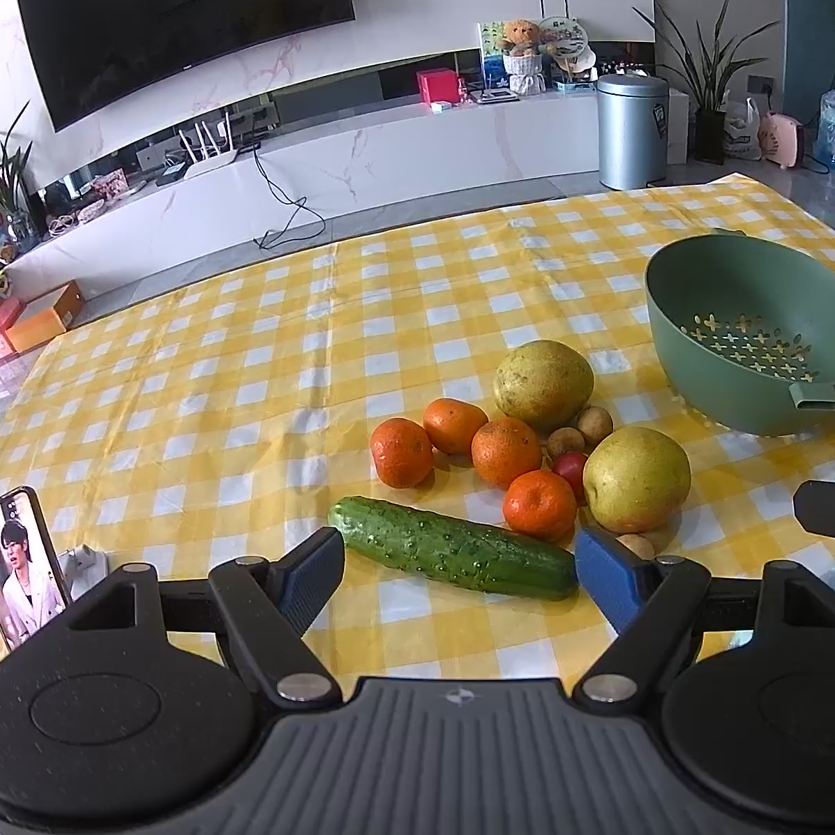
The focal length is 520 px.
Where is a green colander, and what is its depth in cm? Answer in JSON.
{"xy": [764, 337], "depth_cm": 41.6}
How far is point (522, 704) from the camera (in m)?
0.057
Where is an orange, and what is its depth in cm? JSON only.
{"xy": [539, 505], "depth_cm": 29.0}
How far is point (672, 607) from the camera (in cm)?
8.0
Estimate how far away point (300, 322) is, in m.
0.519
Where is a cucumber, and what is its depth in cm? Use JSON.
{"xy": [469, 555], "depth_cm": 27.2}
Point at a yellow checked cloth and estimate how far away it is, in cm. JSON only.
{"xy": [194, 429], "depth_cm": 42.3}
